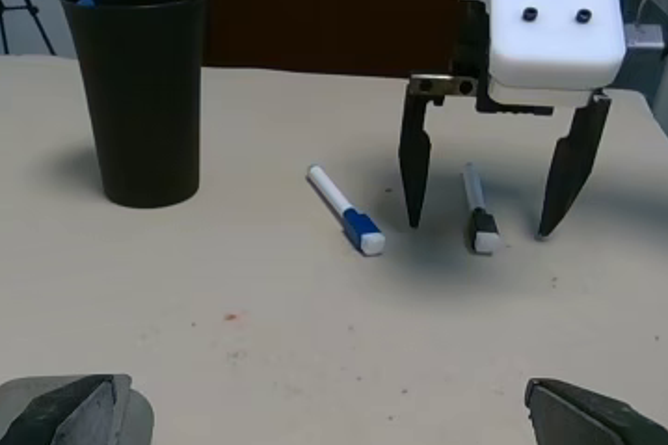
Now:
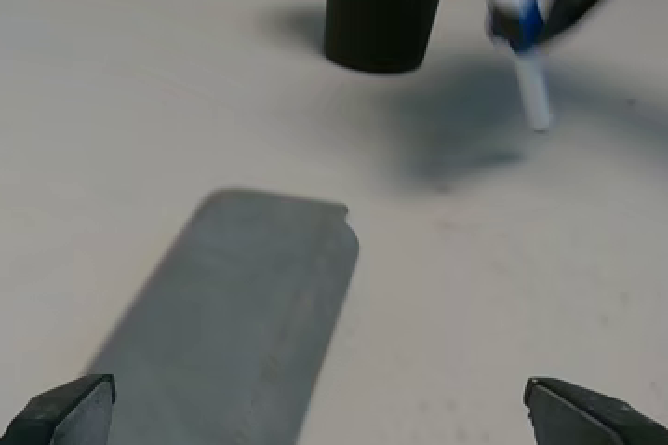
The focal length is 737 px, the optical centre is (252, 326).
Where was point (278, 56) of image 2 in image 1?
[62, 205]
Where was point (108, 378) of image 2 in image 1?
on the gripper
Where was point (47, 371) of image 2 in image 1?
out of view
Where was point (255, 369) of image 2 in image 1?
out of view
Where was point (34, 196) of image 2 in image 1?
out of view
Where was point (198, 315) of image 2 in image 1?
out of view
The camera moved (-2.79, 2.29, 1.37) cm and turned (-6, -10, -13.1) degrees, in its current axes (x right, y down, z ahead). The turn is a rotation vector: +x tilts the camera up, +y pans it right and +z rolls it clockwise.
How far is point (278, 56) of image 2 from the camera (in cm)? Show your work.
Match in image 1: (62, 205)
Lens distortion: small
Without the rotation = (62, 205) rotated by (6, 10, 13.1) degrees = (231, 103)
Shift in x = 231 − 278 = -47 px
Pixels from centre = 231 − 252 = -21 px
Depth = (focal length × move right − pixels from centre × move ahead) ÷ shift = (737 × (-2.79) − (-21) × 1.37) ÷ (-47) = (-2056.23 − (-28.77)) ÷ (-47) = -2027.46 ÷ (-47) = 43.1 cm
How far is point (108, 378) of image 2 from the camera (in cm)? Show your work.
Match in image 1: it moves with the camera, so can't triangulate
Depth by eye ≈ 11.9 cm
